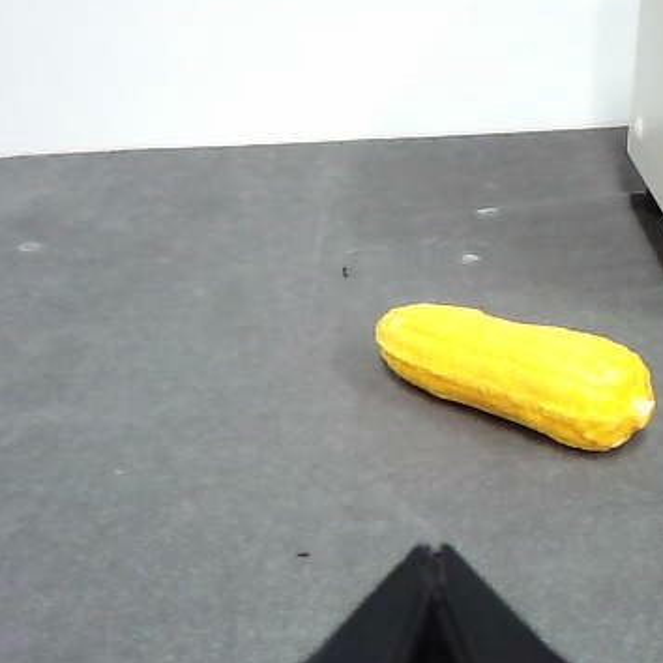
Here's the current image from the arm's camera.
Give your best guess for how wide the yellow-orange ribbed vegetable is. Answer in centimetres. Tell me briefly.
Looks like 4.0cm.
